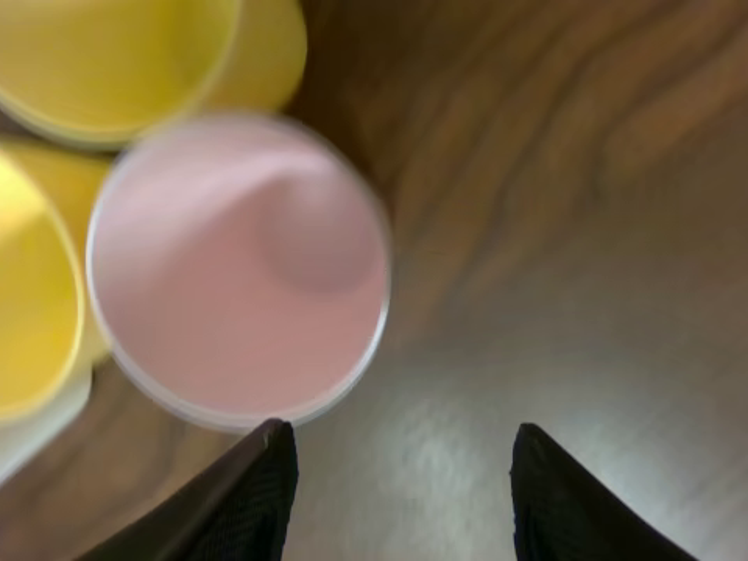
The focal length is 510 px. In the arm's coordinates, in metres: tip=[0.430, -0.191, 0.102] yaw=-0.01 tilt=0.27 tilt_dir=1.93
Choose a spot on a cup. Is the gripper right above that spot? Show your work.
Cup: pixel (95, 69)
Going straight down, the gripper lands at: (425, 315)
Gap right in the picture: about -0.094 m
Gap up in the picture: about 0.084 m
Picture right, in the arm's axes = (cos(yaw), sin(yaw)) = (cos(-0.01), sin(-0.01)) = (1.000, -0.010)
Picture up, in the arm's axes = (-sin(yaw), cos(yaw)) = (0.010, 1.000)
Move = gap right * picture right + gap up * picture up = -0.094 * (1.000, -0.010) + 0.084 * (0.010, 1.000) = (-0.093, 0.085) m
New position = tip + move = (0.430, -0.191) + (-0.093, 0.085) = (0.337, -0.106) m
Length of the move = sqrt((-0.093)^2 + 0.085^2) = 0.126 m
Lined up (within 0.02 m)? 0.126 >= 0.02, so no
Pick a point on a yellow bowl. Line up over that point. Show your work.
Yellow bowl: pixel (2, 334)
Going straight down, the gripper lands at: (425, 315)
Gap right in the picture: about -0.123 m
Gap up in the picture: about 0.008 m, after correcting for the viewing angle (in raw pixels, the point is below the landing spot)
Picture right, in the arm's axes = (cos(yaw), sin(yaw)) = (cos(-0.01), sin(-0.01)) = (1.000, -0.010)
Picture up, in the arm's axes = (-sin(yaw), cos(yaw)) = (0.010, 1.000)
Move = gap right * picture right + gap up * picture up = -0.123 * (1.000, -0.010) + 0.008 * (0.010, 1.000) = (-0.123, 0.009) m
New position = tip + move = (0.430, -0.191) + (-0.123, 0.009) = (0.307, -0.182) m
Length of the move = sqrt((-0.123)^2 + 0.009^2) = 0.123 m
Lined up before the move (within 0.02 m)? 0.123 >= 0.02, so no
